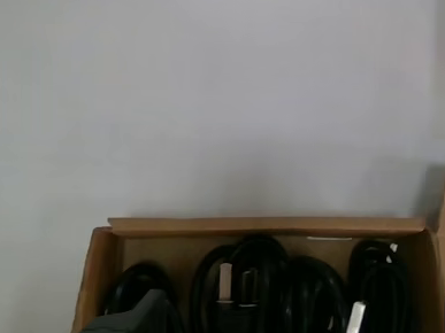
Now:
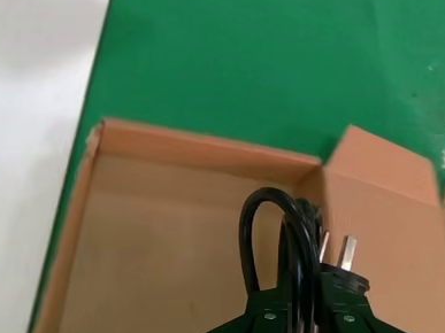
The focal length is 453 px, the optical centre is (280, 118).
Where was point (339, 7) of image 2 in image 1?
out of view
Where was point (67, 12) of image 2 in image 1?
out of view
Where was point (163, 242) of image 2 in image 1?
out of view
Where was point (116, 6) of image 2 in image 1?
out of view
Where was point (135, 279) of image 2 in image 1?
out of view
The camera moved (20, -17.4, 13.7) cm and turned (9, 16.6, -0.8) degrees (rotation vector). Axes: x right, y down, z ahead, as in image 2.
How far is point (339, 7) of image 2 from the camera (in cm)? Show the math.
Match in image 1: out of view, so can't triangulate
Estimated depth ≈ 54.1 cm
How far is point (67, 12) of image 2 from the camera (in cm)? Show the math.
Match in image 1: out of view, so can't triangulate
Estimated depth ≈ 38.8 cm
